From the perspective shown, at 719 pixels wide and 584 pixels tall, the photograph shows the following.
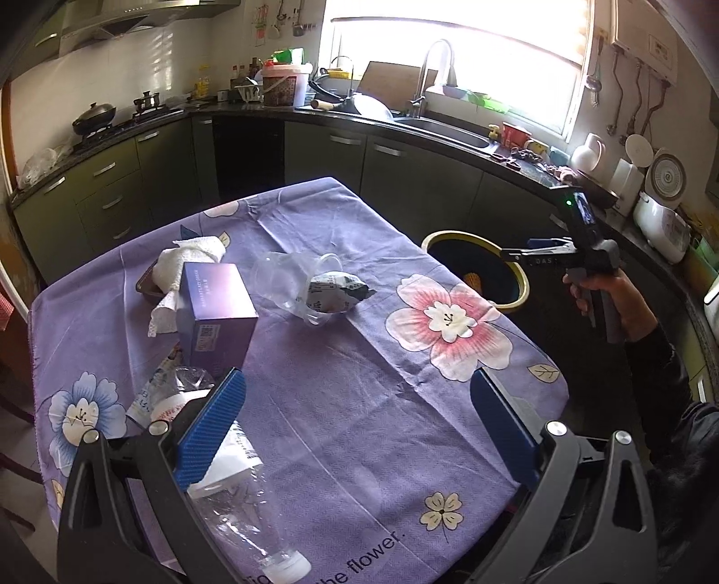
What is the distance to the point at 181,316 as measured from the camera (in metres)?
0.215

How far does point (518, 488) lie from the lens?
7.08 inches

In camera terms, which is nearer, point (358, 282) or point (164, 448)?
point (164, 448)

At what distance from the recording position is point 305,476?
0.186 meters

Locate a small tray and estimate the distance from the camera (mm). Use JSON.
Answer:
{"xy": [146, 285], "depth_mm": 281}

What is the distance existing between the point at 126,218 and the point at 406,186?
1609 millimetres

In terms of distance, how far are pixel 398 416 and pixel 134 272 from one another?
16.03 inches

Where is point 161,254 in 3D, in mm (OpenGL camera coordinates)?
(-265, 55, -306)

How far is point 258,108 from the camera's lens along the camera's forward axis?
3.320 feet

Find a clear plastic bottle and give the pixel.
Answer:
(242, 507)

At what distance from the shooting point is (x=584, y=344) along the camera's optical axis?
0.779 meters

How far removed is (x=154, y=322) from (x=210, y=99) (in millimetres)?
2105

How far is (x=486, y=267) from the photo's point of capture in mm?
578

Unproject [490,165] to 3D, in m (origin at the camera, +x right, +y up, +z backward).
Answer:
(0.385, 0.374, -0.670)

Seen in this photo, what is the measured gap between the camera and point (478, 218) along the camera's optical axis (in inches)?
31.29

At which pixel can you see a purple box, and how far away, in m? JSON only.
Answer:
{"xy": [215, 310], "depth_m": 0.191}

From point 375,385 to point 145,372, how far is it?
243 mm

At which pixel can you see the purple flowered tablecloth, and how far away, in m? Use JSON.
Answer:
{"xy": [359, 350], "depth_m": 0.280}

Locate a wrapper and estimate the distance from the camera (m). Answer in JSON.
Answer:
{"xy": [323, 292], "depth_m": 0.276}

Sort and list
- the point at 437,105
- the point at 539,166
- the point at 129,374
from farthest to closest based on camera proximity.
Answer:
the point at 437,105 > the point at 539,166 > the point at 129,374

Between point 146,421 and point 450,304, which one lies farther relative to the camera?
point 450,304

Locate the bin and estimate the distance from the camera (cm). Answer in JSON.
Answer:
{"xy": [521, 297], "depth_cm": 45.4}

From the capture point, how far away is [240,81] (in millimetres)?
1273
